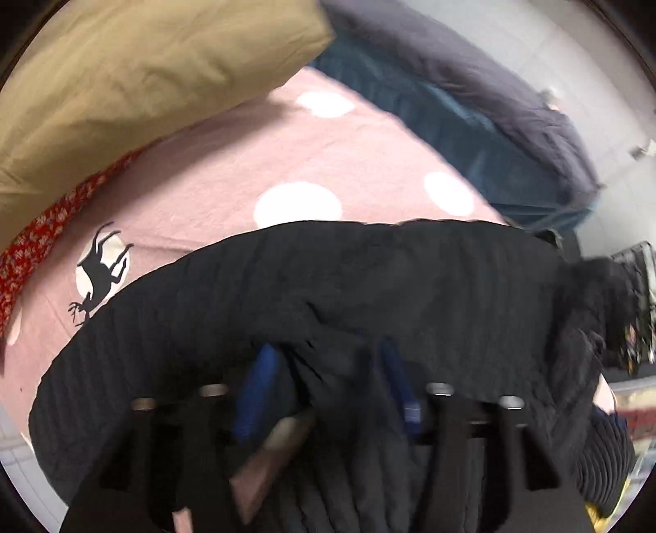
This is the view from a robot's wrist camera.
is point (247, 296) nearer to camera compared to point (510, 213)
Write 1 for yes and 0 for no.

1

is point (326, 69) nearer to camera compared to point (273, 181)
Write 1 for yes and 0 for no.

0

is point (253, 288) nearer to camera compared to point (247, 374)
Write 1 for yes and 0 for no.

0

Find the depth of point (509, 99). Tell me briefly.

Roughly 40.1 cm from the viewpoint.

